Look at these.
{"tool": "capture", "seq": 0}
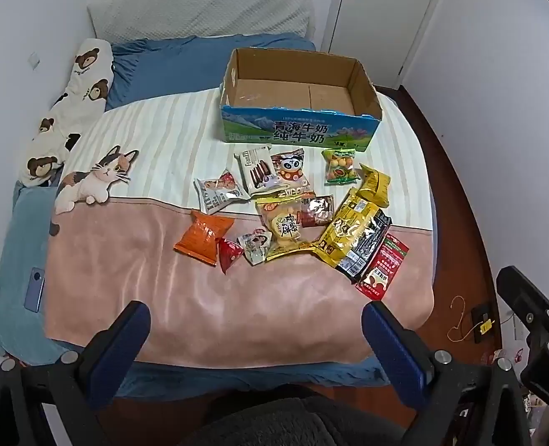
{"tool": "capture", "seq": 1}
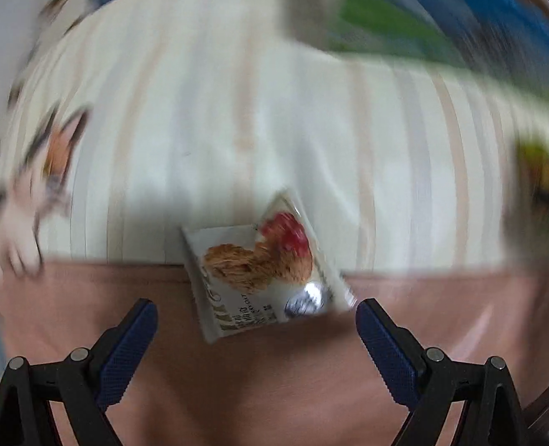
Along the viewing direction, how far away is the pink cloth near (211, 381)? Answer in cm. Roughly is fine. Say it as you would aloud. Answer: Thirteen centimetres
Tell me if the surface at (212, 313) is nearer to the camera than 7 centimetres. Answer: No
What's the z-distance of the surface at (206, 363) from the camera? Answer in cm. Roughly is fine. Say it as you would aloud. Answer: Thirteen centimetres
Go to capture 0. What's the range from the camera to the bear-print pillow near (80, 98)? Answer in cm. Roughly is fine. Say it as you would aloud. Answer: Seventy-nine centimetres
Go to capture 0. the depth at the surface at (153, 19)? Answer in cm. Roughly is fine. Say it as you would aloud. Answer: Ninety-seven centimetres
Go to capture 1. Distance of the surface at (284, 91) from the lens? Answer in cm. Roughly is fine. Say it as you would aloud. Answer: Fourteen centimetres
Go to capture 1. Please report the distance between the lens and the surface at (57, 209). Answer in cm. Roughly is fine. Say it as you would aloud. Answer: Thirteen centimetres
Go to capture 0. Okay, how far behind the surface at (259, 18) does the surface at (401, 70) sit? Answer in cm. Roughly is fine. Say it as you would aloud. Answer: Fifty-seven centimetres
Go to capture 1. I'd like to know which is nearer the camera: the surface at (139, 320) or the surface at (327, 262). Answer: The surface at (139, 320)
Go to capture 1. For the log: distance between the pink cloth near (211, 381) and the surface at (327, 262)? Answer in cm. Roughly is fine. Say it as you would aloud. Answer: Ten centimetres
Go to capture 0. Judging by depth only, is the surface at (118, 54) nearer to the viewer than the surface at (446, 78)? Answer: Yes
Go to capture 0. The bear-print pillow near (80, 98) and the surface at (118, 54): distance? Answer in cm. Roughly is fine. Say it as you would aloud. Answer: Forty centimetres
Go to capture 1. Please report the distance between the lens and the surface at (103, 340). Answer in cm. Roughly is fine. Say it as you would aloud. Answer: Seven centimetres
